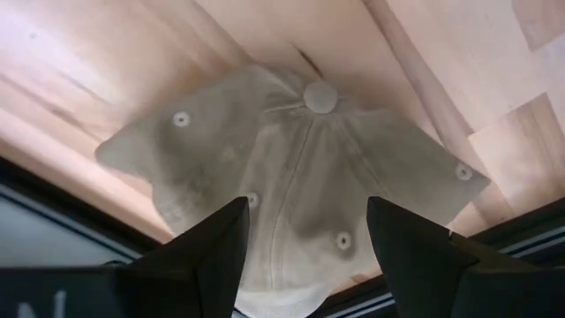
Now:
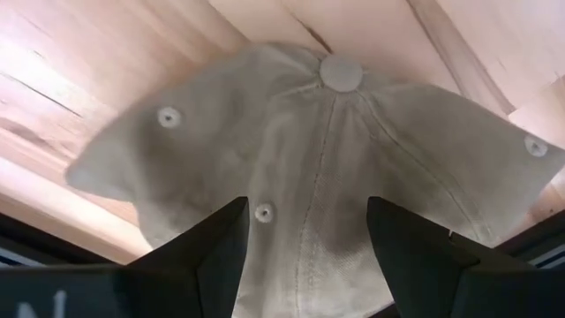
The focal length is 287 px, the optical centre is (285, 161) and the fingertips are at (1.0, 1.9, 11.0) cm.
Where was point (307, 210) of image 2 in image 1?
[282, 202]
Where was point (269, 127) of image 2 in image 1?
[260, 134]
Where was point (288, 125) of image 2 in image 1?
[274, 135]
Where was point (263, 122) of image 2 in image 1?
[256, 128]
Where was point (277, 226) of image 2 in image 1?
[260, 211]
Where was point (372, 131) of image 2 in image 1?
[341, 146]
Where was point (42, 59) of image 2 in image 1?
[82, 59]
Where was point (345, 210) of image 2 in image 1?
[311, 205]
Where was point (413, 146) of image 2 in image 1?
[370, 161]
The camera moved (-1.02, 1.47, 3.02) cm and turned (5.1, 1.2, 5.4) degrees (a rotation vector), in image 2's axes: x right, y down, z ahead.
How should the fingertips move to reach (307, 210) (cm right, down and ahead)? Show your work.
Same point in image 1: (282, 202)
Lens distortion: small
Without the rotation = (282, 202) rotated by (-5.1, -1.2, -5.4) degrees = (281, 229)
Shift in x = 281 - 307 = -26 px
Pixels from centre = 281 - 285 = -4 px
Depth = (focal length · move right - pixels from centre · move ahead) / shift = (287 · (-1.02) - (-4) · 3.02) / (-26) = (-292.74 - (-12.08)) / (-26) = -280.66 / (-26) = 10.8 cm
Right of the camera = (x - centre x) · depth / focal length = (307 - 285) · 10.8 / 287 = 0.8 cm
Down from the camera = (y - centre y) · depth / focal length = (210 - 161) · 10.8 / 287 = 1.8 cm
Offset = (right, down, depth) - fingertips = (0.8, 1.8, 10.8) - (1.0, 1.9, 11.0) = (-0.2, -0.1, -0.2) cm
Would closing now pinch that exact spot? yes
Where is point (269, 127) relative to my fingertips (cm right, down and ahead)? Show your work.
Same point in image 1: (260, 134)
Lens distortion: small
Without the rotation = (260, 134) rotated by (-5.1, -1.2, -5.4) degrees = (253, 162)
Shift in y = 162 - 127 = 35 px
Pixels from centre = 162 - 161 = 1 px
Depth = (focal length · move down - pixels from centre · move ahead) / shift = (287 · 1.47 - 1 · 3.02) / 35 = (421.89 - 3.02) / 35 = 418.87 / 35 = 12.0 cm
Right of the camera = (x - centre x) · depth / focal length = (269 - 285) · 12.0 / 287 = -0.7 cm
Down from the camera = (y - centre y) · depth / focal length = (127 - 161) · 12.0 / 287 = -1.4 cm
Offset = (right, down, depth) - fingertips = (-0.7, -1.4, 12.0) - (1.0, 1.9, 11.0) = (-1.7, -3.3, 1.0) cm
Would closing now pinch that exact spot? no
